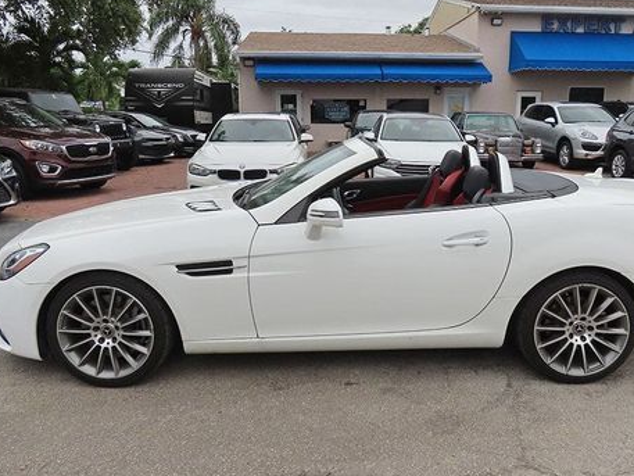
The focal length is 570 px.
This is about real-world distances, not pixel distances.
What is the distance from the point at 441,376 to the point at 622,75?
21211mm

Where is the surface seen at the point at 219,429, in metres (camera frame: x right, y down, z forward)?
(-0.48, 0.96, 2.90)

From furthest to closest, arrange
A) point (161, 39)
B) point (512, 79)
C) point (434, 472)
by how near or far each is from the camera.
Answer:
point (161, 39) > point (512, 79) > point (434, 472)

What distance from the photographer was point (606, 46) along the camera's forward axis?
63.5 ft

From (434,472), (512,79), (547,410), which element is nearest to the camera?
(434,472)

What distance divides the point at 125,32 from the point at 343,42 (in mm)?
7802

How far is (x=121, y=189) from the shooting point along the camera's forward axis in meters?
11.3

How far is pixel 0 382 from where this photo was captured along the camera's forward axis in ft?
11.3

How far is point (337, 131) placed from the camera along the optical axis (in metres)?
20.4

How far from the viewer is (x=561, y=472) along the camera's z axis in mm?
2450

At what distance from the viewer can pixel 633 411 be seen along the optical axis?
2.90m

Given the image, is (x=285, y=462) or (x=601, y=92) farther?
(x=601, y=92)

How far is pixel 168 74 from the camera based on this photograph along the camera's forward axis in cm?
2114

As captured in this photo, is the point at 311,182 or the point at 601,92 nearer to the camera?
the point at 311,182

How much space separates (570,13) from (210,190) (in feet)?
65.1

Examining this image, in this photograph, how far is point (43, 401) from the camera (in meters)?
3.21

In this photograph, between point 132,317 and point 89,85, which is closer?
point 132,317

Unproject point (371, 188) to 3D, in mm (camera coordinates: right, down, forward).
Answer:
(430, -394, 4420)

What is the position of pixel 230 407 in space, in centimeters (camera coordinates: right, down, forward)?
(-45, 90, 309)

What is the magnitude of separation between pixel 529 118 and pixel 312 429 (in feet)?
48.9

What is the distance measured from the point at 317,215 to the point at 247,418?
1106 millimetres

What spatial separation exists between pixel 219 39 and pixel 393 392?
34159mm

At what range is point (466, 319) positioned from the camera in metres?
3.19
